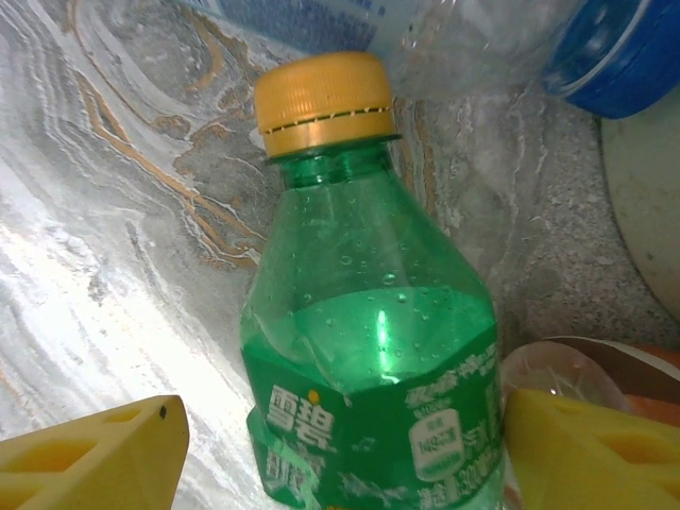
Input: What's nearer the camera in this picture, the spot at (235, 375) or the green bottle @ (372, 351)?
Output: the green bottle @ (372, 351)
